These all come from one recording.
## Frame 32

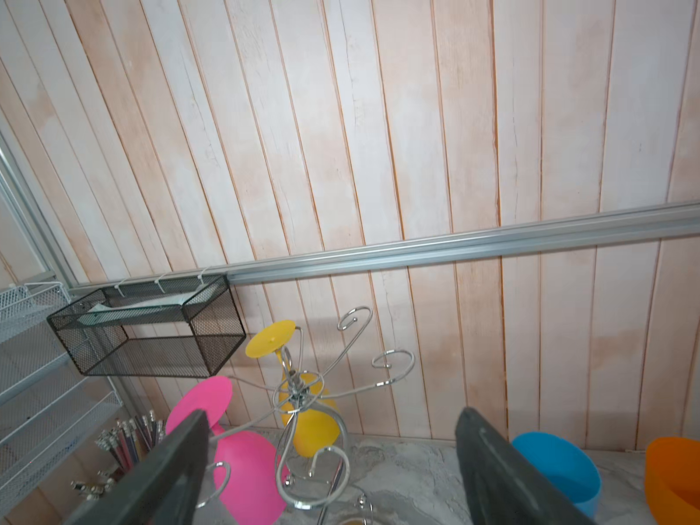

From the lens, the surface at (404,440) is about 59.5 centimeters away.
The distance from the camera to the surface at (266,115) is 46.6 centimeters.
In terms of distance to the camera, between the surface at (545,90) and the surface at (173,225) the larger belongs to the surface at (173,225).
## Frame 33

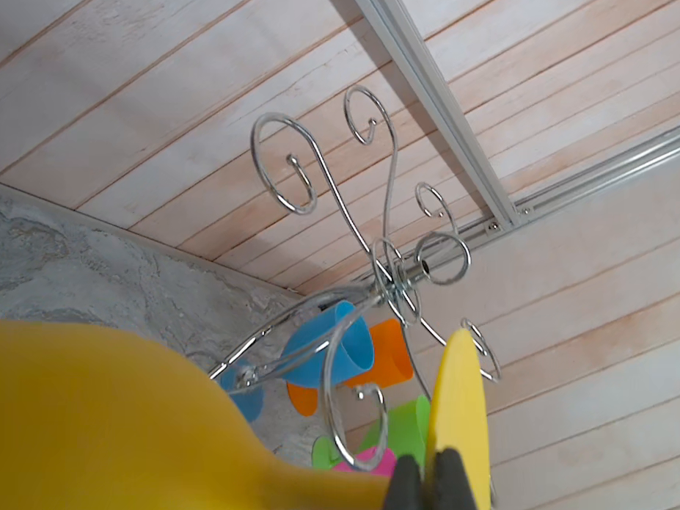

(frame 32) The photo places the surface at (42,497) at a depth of 59.0 centimeters.
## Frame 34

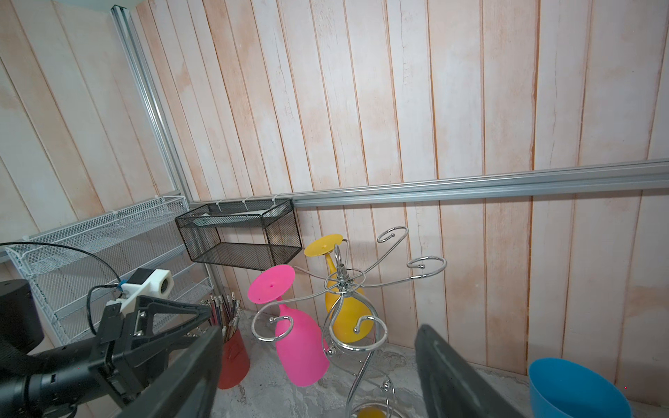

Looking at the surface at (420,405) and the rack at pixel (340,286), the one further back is the surface at (420,405).
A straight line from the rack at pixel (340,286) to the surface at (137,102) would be 81.1 centimeters long.
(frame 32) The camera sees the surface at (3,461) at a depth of 47.8 centimeters.
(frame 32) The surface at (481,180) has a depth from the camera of 43.4 centimeters.
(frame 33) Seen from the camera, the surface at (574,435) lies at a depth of 72.7 centimeters.
